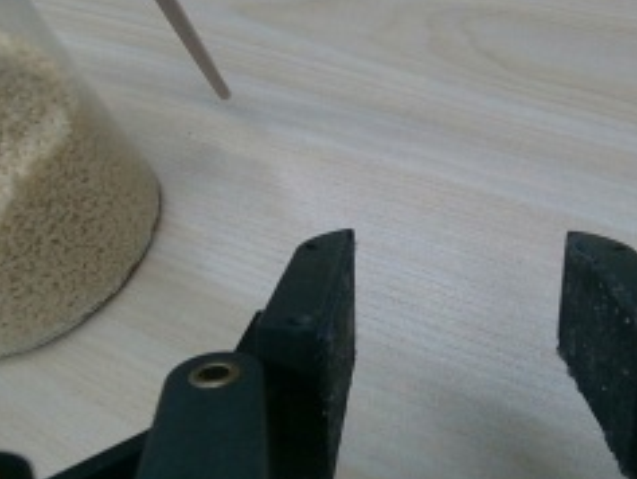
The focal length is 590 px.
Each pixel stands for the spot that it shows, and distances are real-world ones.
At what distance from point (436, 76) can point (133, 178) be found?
0.099m

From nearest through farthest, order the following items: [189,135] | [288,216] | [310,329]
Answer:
[310,329]
[288,216]
[189,135]

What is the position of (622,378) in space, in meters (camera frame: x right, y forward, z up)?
(0.040, 0.073, -0.019)

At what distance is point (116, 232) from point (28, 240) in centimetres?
2.3

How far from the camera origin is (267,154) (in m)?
0.188

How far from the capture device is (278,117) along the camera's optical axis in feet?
0.644

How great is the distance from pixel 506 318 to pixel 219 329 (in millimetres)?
74

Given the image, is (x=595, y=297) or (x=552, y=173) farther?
(x=552, y=173)

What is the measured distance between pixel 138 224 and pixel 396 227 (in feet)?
0.233

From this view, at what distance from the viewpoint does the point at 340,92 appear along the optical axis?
0.645 feet

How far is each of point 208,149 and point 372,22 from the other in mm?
77

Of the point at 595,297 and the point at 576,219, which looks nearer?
the point at 595,297

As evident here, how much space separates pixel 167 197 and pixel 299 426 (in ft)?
0.411

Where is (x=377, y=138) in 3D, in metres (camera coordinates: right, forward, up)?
(0.019, 0.181, 0.031)

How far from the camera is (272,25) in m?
0.225

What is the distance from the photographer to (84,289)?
0.160 metres

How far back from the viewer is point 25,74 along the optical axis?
0.134 metres

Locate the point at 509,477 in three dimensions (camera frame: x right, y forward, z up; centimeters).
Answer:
(4.1, 11.9, -5.1)

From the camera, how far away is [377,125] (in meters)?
0.184

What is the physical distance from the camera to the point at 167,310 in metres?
0.163

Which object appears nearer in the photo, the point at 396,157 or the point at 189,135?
the point at 396,157

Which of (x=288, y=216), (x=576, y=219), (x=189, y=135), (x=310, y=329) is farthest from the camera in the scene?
(x=189, y=135)

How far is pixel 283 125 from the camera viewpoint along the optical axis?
194 mm
